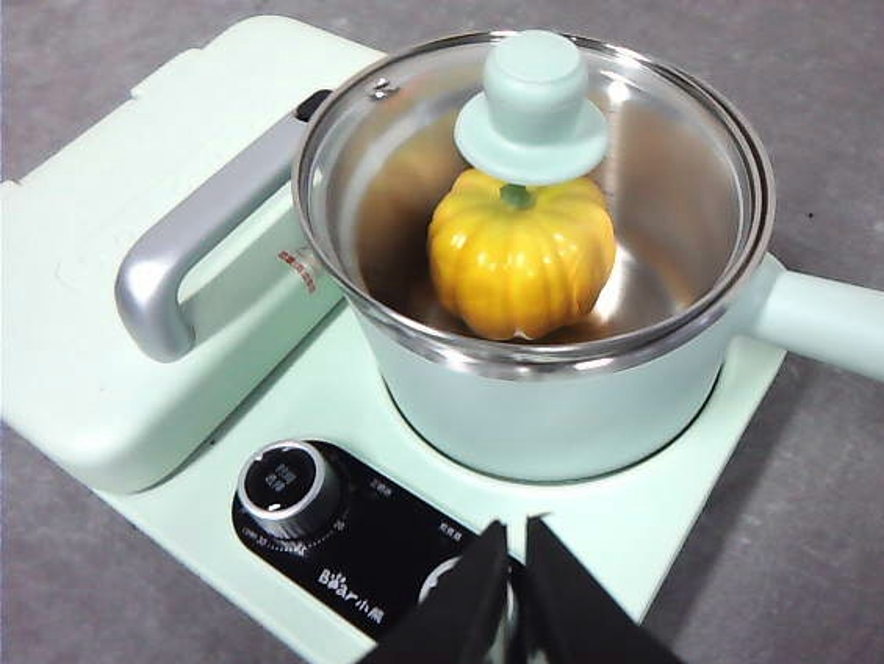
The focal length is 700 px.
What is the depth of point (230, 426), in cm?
29.6
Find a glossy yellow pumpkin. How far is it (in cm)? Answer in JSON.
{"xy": [523, 257], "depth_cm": 27.8}
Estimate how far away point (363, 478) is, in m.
0.28
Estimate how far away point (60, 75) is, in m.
0.53
